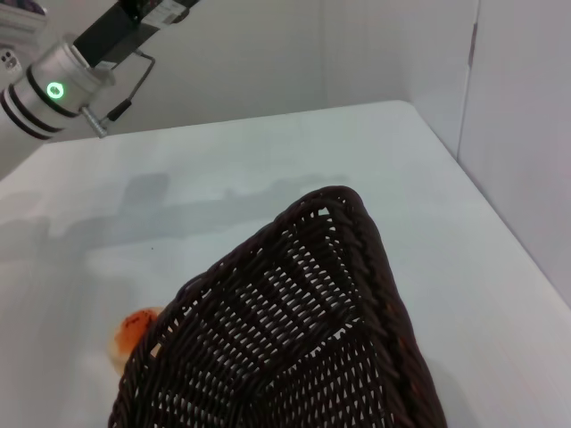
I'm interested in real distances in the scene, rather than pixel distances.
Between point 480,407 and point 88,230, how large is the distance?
17.97 inches

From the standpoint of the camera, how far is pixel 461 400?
41.1 cm

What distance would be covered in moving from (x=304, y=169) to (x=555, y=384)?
391mm

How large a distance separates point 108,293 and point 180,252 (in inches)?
3.33

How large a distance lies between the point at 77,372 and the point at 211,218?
0.231 meters

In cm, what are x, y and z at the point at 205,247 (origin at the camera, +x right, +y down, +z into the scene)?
(-9.3, 3.5, 58.7)

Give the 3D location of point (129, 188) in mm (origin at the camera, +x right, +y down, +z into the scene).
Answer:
(-209, -35, 700)

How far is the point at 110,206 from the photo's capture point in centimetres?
67.0

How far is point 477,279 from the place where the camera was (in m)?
0.517

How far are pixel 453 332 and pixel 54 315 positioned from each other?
36.9 cm

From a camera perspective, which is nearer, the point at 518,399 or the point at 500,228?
the point at 518,399

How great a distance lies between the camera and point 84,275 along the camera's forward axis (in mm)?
567

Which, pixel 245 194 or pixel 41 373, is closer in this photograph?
pixel 41 373

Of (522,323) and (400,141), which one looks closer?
(522,323)

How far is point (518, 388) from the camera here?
1.370ft

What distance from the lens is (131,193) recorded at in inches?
27.22

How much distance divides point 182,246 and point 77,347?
153 millimetres

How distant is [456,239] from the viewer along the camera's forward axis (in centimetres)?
56.8

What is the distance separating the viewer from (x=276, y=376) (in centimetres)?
40.5

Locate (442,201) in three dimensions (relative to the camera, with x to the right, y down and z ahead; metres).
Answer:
(0.175, -0.016, 0.625)

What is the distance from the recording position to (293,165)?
2.350ft
